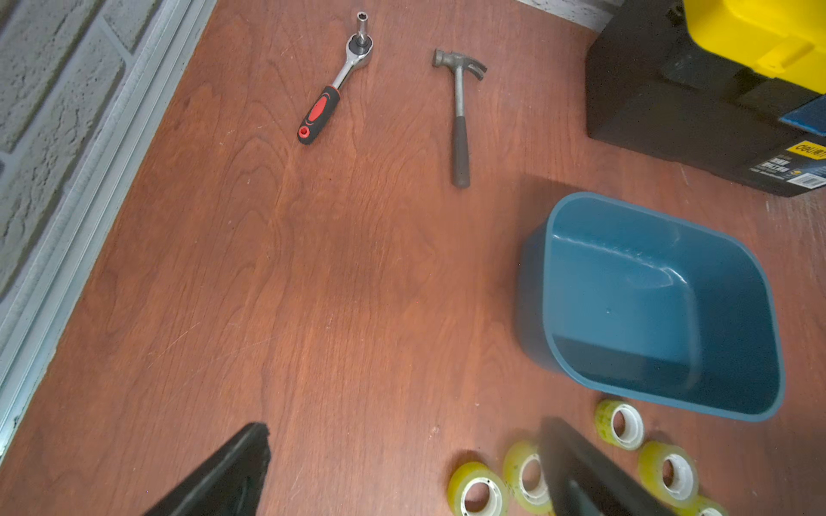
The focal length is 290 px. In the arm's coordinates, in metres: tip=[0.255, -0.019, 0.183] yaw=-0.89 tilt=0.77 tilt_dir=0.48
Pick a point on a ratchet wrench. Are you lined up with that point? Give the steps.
Ratchet wrench: pixel (359, 44)
Where the gripper would land if lowered straight down: (370, 381)
Error right in the image ≈ -0.025 m
Error up in the image ≈ 0.343 m
Image right, in the arm's axes = (cos(yaw), sin(yaw)) = (cos(-0.89), sin(-0.89)) = (0.629, -0.777)
Image up, in the arm's axes = (-sin(yaw), cos(yaw)) = (0.777, 0.629)
Move = error right × image right + error up × image up = -0.025 × (0.629, -0.777) + 0.343 × (0.777, 0.629) = (0.251, 0.235) m
Target = tip + move = (0.255, -0.019) + (0.251, 0.235) = (0.506, 0.216) m
Length of the move = √(0.251² + 0.235²) = 0.344 m
Lined up (within 0.02 m)? 0.344 ≥ 0.02, so no
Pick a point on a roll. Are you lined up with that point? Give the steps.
Roll: pixel (474, 474)
Where the gripper would land if lowered straight down: (370, 381)
Error right in the image ≈ 0.089 m
Error up in the image ≈ -0.071 m
Image right, in the arm's axes = (cos(yaw), sin(yaw)) = (cos(-0.89), sin(-0.89)) = (0.629, -0.777)
Image up, in the arm's axes = (-sin(yaw), cos(yaw)) = (0.777, 0.629)
Move = error right × image right + error up × image up = 0.089 × (0.629, -0.777) + (-0.071) × (0.777, 0.629) = (0.001, -0.114) m
Target = tip + move = (0.255, -0.019) + (0.001, -0.114) = (0.256, -0.133) m
Length of the move = √(0.001² + (-0.114)²) = 0.114 m
Lined up (within 0.02 m)? 0.114 ≥ 0.02, so no
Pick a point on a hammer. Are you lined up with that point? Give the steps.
Hammer: pixel (457, 61)
Where the gripper would land if lowered straight down: (370, 381)
Error right in the image ≈ 0.094 m
Error up in the image ≈ 0.345 m
Image right, in the arm's axes = (cos(yaw), sin(yaw)) = (cos(-0.89), sin(-0.89)) = (0.629, -0.777)
Image up, in the arm's axes = (-sin(yaw), cos(yaw)) = (0.777, 0.629)
Move = error right × image right + error up × image up = 0.094 × (0.629, -0.777) + 0.345 × (0.777, 0.629) = (0.327, 0.144) m
Target = tip + move = (0.255, -0.019) + (0.327, 0.144) = (0.582, 0.125) m
Length of the move = √(0.327² + 0.144²) = 0.357 m
Lined up (within 0.02 m)? 0.357 ≥ 0.02, so no
